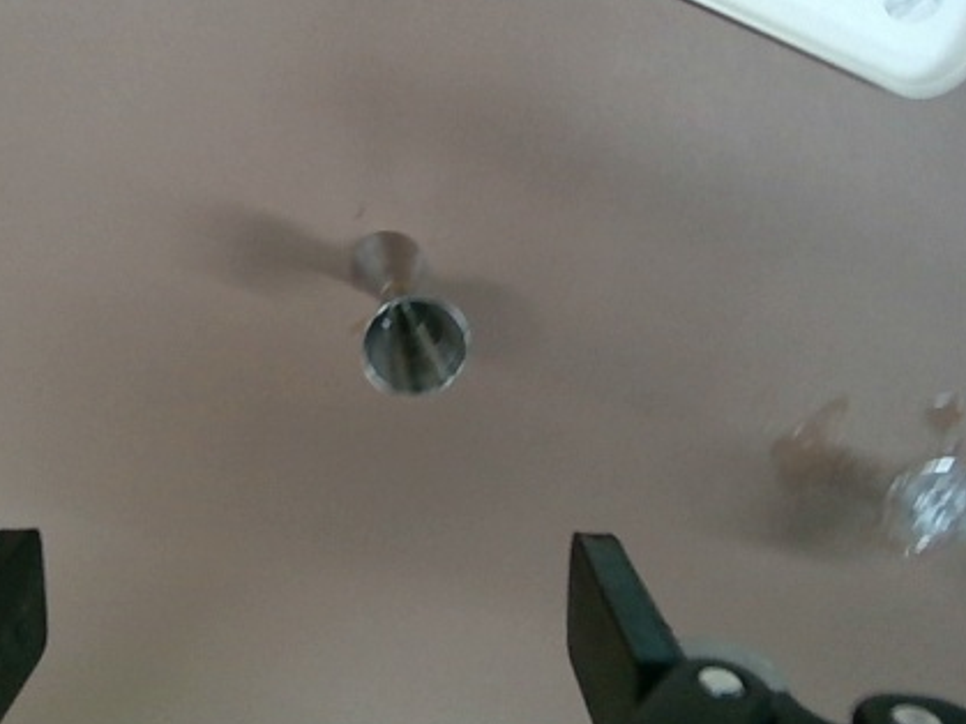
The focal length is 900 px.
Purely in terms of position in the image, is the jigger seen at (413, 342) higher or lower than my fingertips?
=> higher
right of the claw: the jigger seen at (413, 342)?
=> yes
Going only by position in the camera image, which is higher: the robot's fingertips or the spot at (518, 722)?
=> the robot's fingertips
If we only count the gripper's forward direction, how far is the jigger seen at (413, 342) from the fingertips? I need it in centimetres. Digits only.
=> 24
